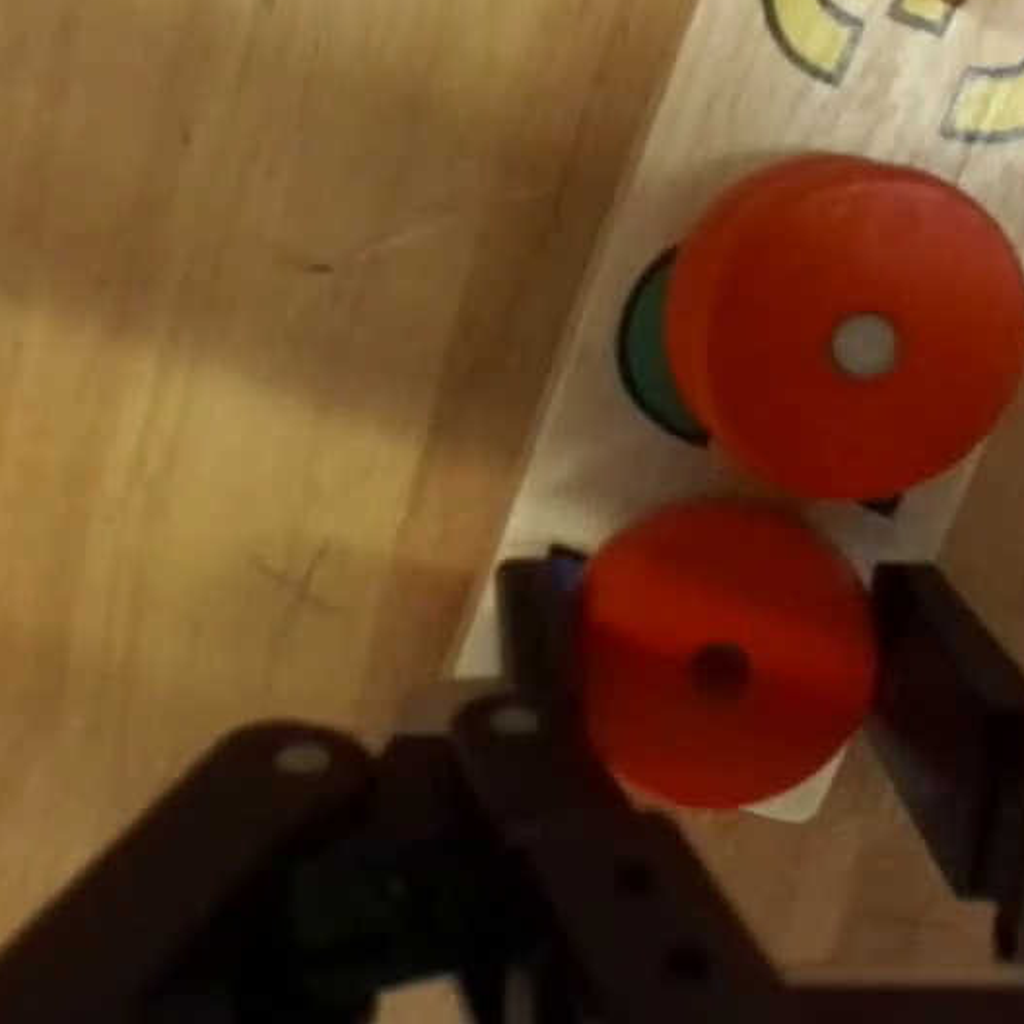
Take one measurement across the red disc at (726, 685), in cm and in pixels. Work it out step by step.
Physical size ≈ 3.6 cm
Endpoints: (726, 496), (726, 809)
Apparent size = 809 - 496 = 313 px
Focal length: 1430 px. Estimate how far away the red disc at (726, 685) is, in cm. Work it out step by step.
Distance from the camera = focal length * physical size / apparent size = 1430 * 3.6 / 313 = 16.4 cm
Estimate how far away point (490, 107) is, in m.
0.18
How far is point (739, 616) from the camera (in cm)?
16.1
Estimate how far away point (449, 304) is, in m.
0.18
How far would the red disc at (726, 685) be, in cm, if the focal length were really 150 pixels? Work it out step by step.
Distance from the camera = focal length * physical size / apparent size = 150 * 3.6 / 313 = 1.7 cm
